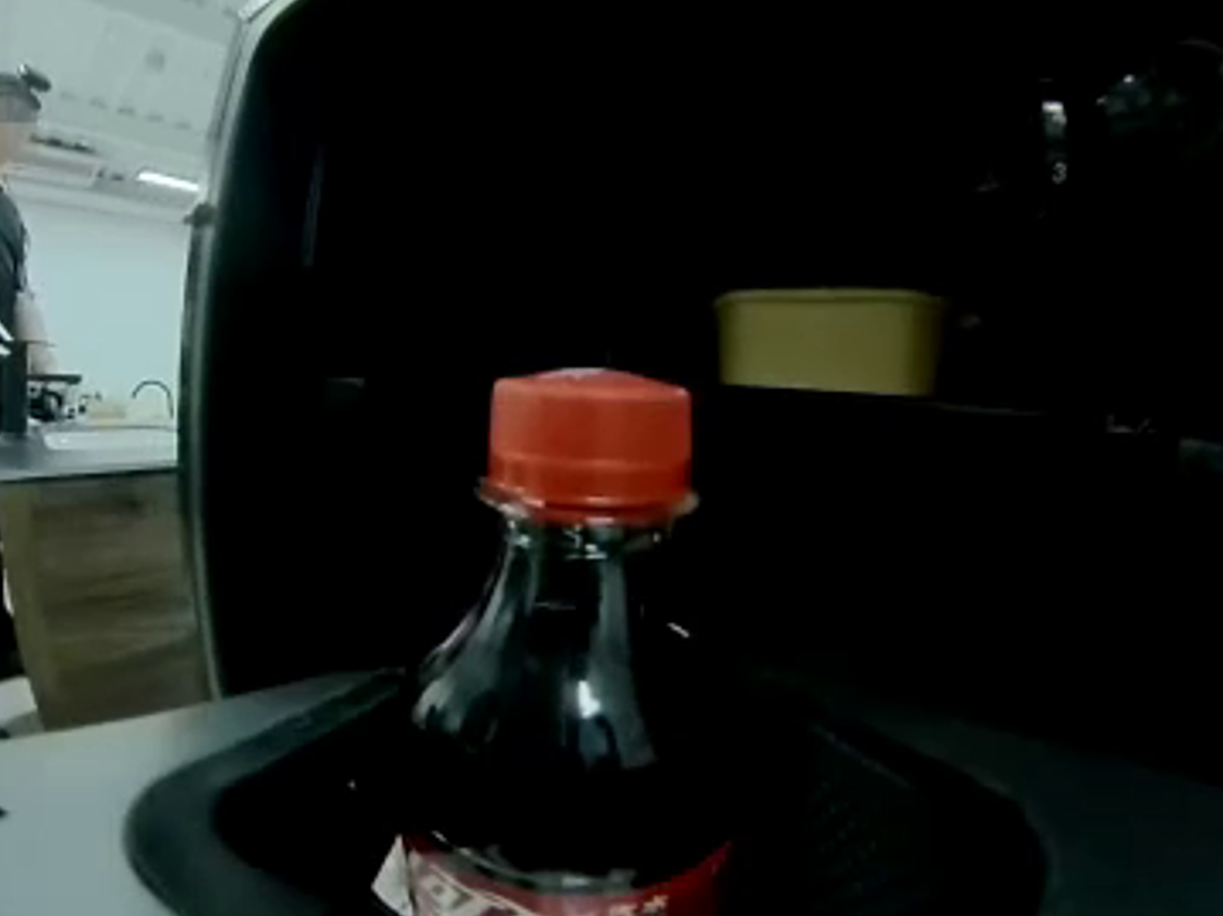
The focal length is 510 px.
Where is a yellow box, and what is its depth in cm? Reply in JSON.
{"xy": [832, 342], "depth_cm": 20.2}
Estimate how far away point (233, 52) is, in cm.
18.1
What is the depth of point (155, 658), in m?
0.598
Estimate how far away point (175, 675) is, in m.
0.624
